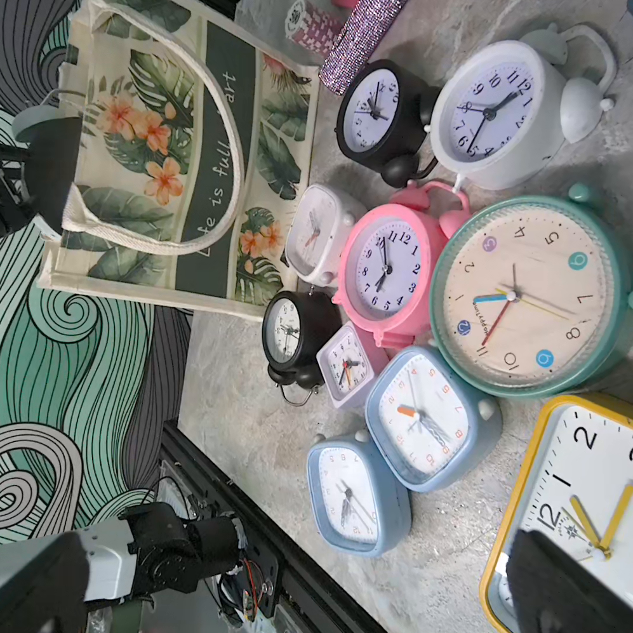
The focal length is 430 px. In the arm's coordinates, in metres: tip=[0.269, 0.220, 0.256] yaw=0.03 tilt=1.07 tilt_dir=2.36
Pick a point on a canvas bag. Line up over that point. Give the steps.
Canvas bag: at (155, 134)
Where the gripper would land: (624, 478)
Gap right in the picture: about -0.278 m
Gap up in the picture: about 0.270 m
Picture right, in the arm's axes = (cos(yaw), sin(yaw)) = (cos(0.03), sin(0.03)) = (1.000, 0.030)
Picture up, in the arm's axes = (-sin(yaw), cos(yaw)) = (-0.030, 1.000)
Move = gap right * picture right + gap up * picture up = -0.278 * (1.000, 0.030) + 0.270 * (-0.030, 1.000) = (-0.286, 0.262) m
Target = tip + move = (0.269, 0.220) + (-0.286, 0.262) = (-0.017, 0.482) m
Length of the move = sqrt((-0.286)^2 + 0.262^2) = 0.388 m
Lined up already (within 0.02 m)? 0.388 >= 0.02, so no
